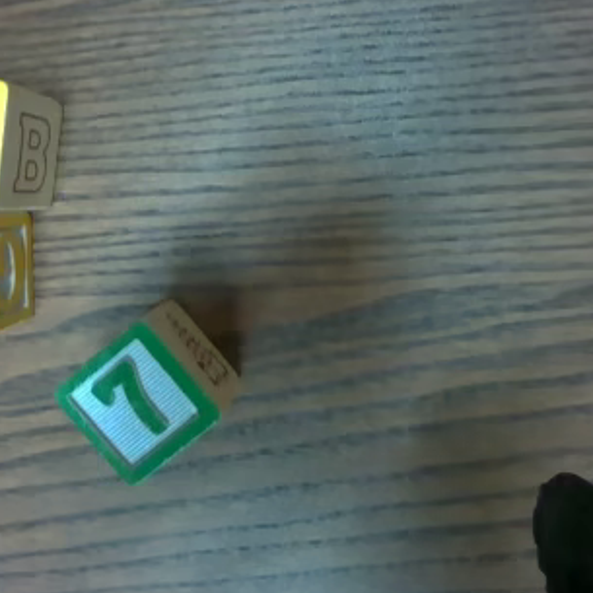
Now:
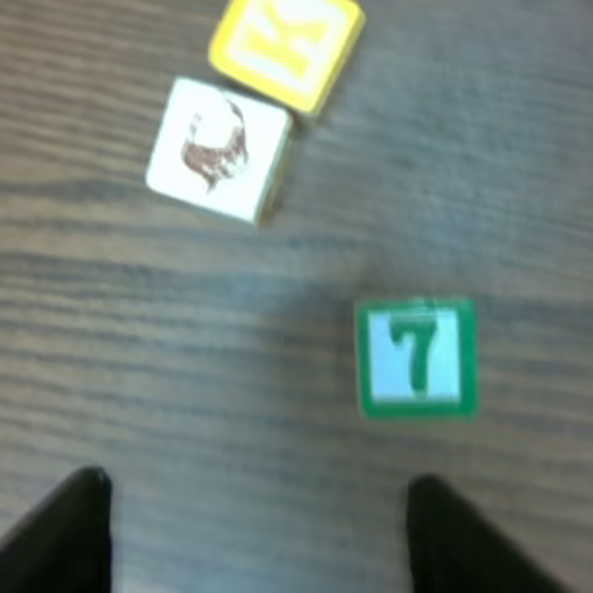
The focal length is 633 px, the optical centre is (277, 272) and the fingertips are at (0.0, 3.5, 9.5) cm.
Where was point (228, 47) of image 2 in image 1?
out of view
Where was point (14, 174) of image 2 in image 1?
out of view
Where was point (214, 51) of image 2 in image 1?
out of view
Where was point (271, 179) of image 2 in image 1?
out of view
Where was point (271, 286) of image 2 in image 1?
[59, 377]
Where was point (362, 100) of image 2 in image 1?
[86, 160]
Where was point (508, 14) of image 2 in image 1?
[203, 25]
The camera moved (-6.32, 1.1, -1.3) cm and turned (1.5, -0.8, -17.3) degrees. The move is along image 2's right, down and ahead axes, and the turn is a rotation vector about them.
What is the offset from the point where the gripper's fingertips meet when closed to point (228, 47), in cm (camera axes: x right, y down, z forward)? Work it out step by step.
Same point in image 1: out of view, so can't triangulate
Depth ≈ 15.7 cm
Right of the camera = (x - centre x) × depth / focal length = (228 - 277) × 15.7 / 633 = -1.2 cm
Down from the camera = (y - centre y) × depth / focal length = (47 - 272) × 15.7 / 633 = -5.6 cm
From the fingertips = (right, down, depth) - fingertips = (-1.2, -5.6, 15.7) - (0.0, 3.5, 9.5) = (-1.2, -9.1, 6.2) cm
Between the fingers? no
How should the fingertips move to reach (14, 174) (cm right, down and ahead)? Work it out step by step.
Same point in image 1: out of view, so can't triangulate
Depth ≈ 19.7 cm
Right of the camera = (x - centre x) × depth / focal length = (14 - 277) × 19.7 / 633 = -8.2 cm
Down from the camera = (y - centre y) × depth / focal length = (174 - 272) × 19.7 / 633 = -3.0 cm
From the fingertips = (right, down, depth) - fingertips = (-8.2, -3.0, 19.7) - (0.0, 3.5, 9.5) = (-8.2, -6.5, 10.2) cm
Between the fingers? no
